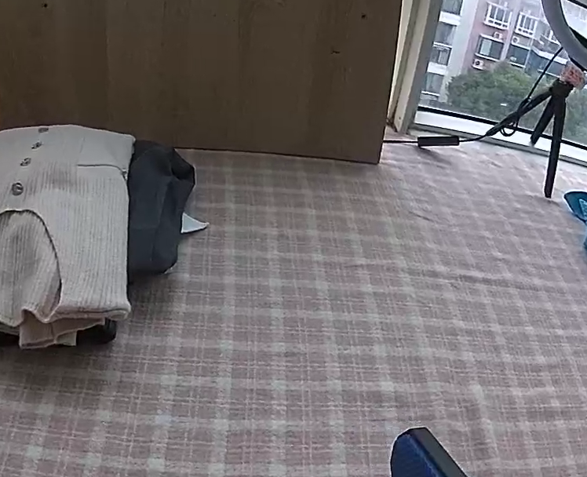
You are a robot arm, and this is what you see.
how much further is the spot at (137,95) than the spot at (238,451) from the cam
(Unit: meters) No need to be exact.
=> approximately 0.25 meters
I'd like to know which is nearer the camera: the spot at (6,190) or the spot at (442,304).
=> the spot at (6,190)
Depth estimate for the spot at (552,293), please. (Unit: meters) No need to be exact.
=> approximately 0.53 meters
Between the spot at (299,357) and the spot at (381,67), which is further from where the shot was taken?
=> the spot at (381,67)
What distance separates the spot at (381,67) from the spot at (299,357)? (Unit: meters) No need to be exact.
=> approximately 0.40 meters
